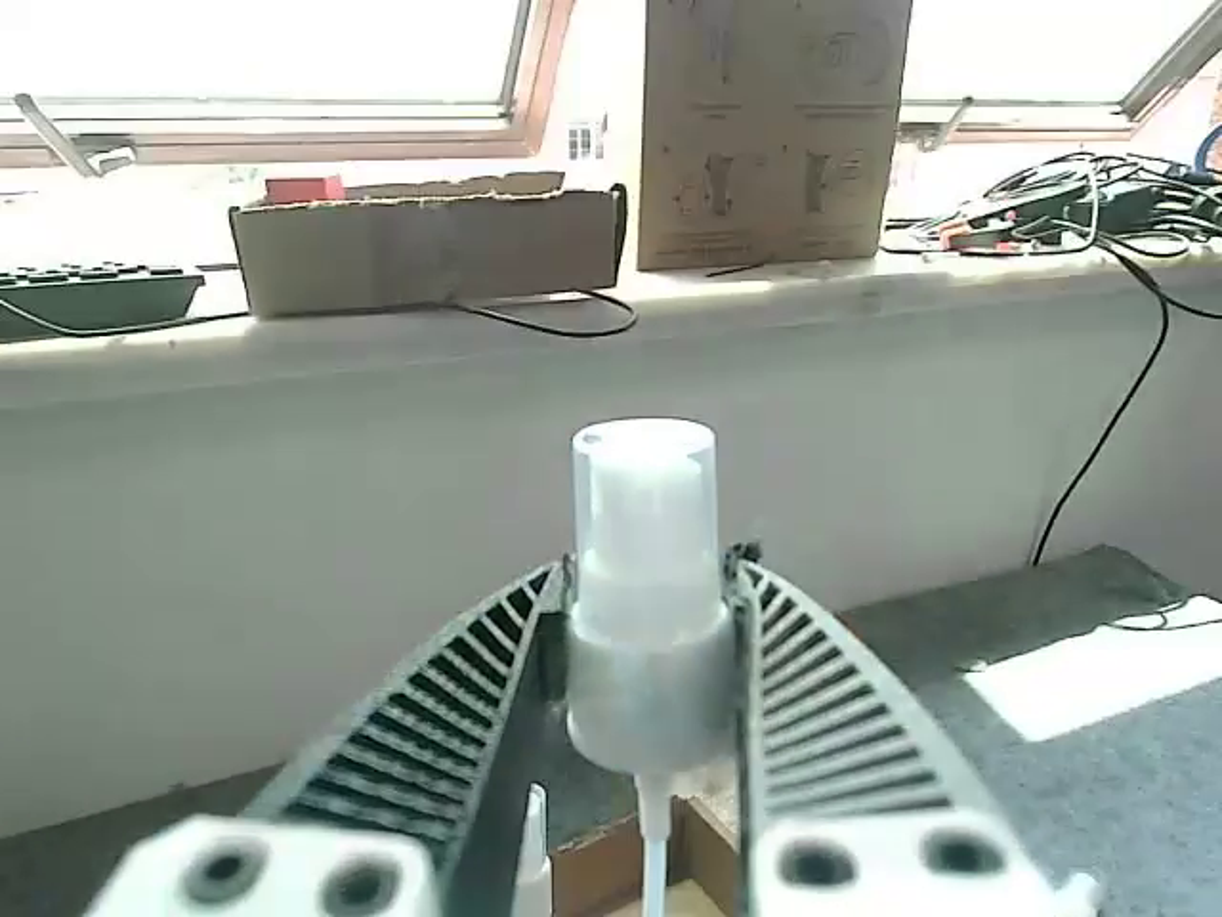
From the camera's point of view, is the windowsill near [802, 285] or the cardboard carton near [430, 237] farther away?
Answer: the windowsill
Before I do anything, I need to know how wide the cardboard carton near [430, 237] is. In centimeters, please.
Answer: 5.2 centimeters
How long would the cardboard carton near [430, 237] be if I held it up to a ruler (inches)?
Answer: 7.2 inches
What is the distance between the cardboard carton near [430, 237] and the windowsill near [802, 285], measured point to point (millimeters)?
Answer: 228 millimeters
